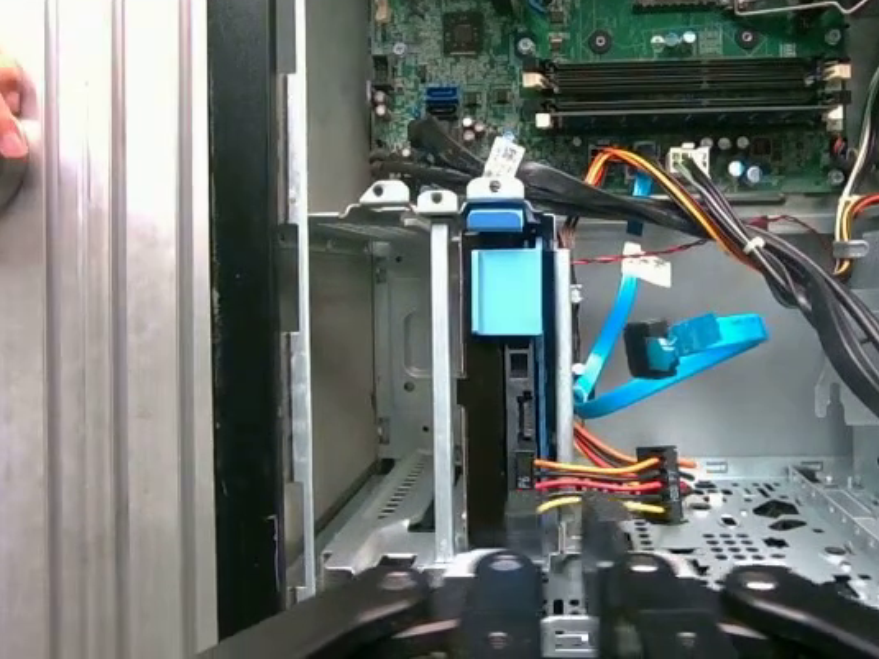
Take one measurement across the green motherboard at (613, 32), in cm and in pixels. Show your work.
Real size ≈ 24.2 cm
Edges: (372, 30), (845, 35)
Size in the image = √((845 - 372)² + (35 - 30)²) = 473 px
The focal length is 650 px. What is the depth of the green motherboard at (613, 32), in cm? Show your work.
Distance from the camera = focal length × real size / size in the image = 650 × 24.2 / 473 = 33.3 cm
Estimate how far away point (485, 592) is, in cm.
10.1
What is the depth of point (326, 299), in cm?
27.9
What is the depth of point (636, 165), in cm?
29.6
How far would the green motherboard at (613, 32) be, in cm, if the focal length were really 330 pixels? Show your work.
Distance from the camera = focal length × real size / size in the image = 330 × 24.2 / 473 = 16.9 cm
